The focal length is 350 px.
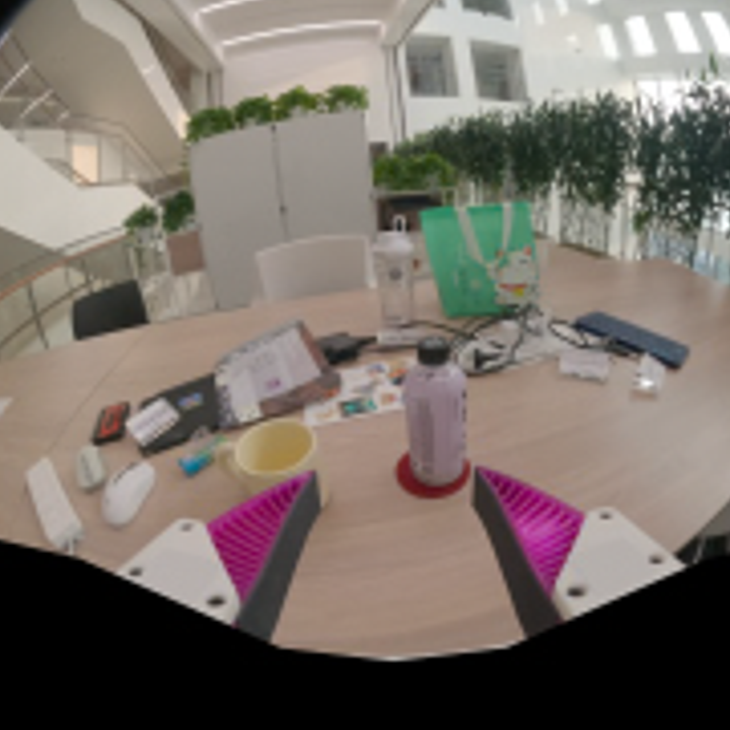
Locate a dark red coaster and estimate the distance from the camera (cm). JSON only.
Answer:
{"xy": [435, 484], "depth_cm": 38.9}

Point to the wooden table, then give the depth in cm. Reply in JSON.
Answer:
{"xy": [387, 557], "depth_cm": 31.5}

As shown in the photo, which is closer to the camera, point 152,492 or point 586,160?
point 152,492

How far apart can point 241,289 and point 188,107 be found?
612.5cm

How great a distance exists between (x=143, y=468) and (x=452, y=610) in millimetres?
439

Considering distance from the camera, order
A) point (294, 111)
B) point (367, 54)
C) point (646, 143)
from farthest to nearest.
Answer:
point (367, 54) → point (294, 111) → point (646, 143)

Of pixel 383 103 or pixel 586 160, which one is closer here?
pixel 586 160

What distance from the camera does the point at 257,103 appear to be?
234.3 centimetres

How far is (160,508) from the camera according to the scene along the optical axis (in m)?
0.383

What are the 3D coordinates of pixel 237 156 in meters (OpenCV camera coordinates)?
(-1.118, -1.714, 2.455)

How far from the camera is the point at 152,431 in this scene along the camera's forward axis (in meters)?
0.512

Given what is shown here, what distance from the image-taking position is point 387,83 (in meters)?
5.872

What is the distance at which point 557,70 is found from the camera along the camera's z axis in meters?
4.002

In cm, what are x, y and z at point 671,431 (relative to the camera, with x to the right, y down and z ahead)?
(43.9, 11.0, 36.0)

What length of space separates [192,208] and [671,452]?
11.234ft

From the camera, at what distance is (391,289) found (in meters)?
0.738

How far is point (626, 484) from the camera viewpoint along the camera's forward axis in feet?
1.039

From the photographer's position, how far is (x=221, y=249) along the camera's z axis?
9.199ft

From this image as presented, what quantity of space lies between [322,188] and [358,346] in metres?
2.459
